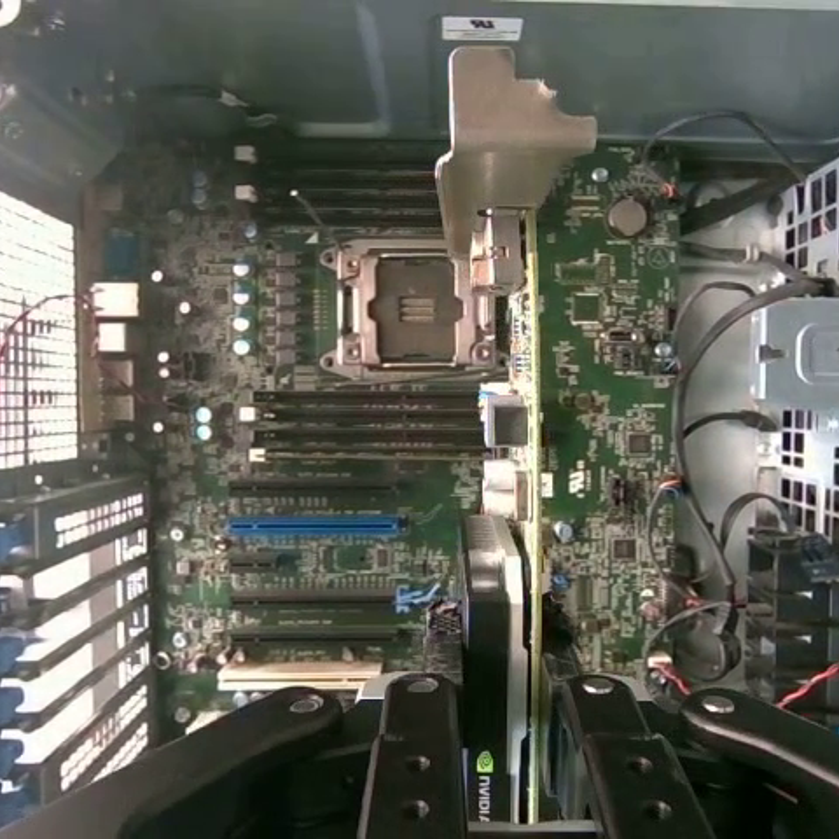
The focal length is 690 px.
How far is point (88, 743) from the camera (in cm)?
30.0
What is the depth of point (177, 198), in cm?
36.4
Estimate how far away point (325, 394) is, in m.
0.368
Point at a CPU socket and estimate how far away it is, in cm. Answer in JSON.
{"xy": [411, 318], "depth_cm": 36.9}
